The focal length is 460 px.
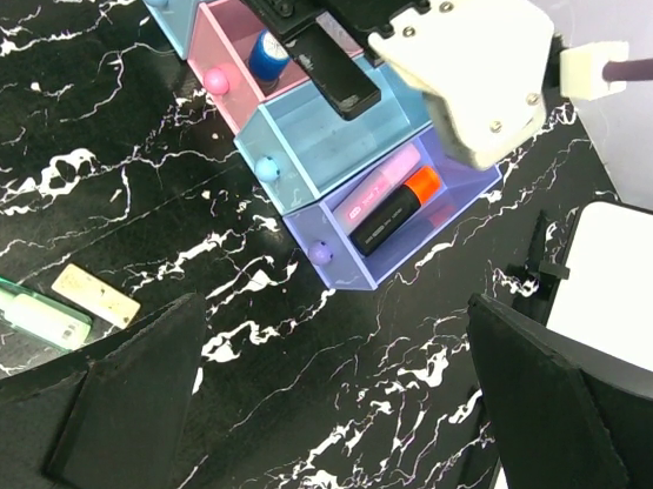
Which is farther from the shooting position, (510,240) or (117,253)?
(510,240)

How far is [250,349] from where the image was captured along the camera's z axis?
365mm

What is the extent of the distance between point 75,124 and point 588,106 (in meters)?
0.545

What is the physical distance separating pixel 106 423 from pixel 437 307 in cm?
38.4

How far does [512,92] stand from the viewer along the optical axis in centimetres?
17.5

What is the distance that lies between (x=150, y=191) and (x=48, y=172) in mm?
67

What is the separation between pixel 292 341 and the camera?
0.380 metres

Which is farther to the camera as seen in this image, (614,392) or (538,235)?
(538,235)

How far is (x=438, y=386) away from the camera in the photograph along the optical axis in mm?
431

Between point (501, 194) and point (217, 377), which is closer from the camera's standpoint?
point (217, 377)

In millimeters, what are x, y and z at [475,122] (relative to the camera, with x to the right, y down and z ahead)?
(58, -47, 177)

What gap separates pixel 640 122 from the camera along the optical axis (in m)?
0.508

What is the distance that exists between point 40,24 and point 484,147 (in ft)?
1.080

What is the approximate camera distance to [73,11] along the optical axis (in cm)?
34.1

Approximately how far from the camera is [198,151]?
1.203 ft

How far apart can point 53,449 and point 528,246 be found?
19.80 inches

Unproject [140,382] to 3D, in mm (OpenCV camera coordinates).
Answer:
(-41, 31, 103)

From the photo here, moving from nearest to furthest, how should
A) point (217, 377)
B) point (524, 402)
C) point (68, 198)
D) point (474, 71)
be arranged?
point (524, 402) → point (474, 71) → point (68, 198) → point (217, 377)

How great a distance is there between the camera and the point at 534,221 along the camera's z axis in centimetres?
50.6

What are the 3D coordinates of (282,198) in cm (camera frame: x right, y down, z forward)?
(-3.4, -3.7, 36.5)

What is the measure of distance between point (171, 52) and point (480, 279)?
35.2 centimetres

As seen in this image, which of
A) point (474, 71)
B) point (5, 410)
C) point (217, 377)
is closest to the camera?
point (5, 410)

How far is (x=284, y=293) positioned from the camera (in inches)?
15.02
